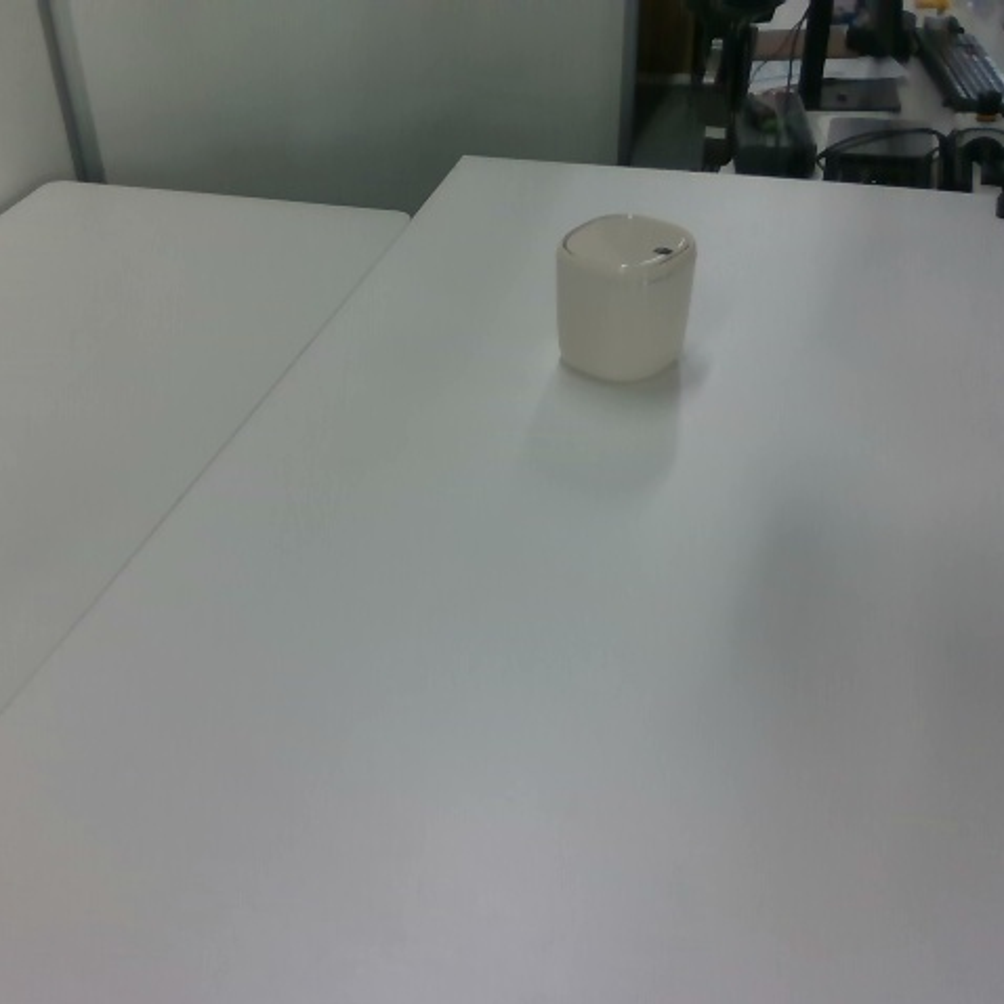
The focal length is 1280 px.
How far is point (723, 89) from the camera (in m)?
0.96
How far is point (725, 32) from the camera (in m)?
0.95
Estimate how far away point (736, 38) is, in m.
0.97
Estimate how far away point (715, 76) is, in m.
0.96
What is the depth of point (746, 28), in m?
1.00
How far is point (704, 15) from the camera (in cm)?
95.5
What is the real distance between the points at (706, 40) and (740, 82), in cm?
5.0
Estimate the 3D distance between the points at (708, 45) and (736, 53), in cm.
2.8
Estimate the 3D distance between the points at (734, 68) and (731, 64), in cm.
1.1
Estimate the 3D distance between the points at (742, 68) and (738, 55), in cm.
1.1
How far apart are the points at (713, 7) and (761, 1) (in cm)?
3.5
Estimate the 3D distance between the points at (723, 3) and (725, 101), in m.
0.07
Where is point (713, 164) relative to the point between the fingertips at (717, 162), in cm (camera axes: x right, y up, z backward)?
-0.5, -0.3, 0.5
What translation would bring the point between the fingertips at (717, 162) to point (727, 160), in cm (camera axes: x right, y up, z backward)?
0.5, -0.2, 1.2
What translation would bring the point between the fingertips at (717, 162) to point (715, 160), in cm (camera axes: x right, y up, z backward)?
-0.6, -0.2, 1.5
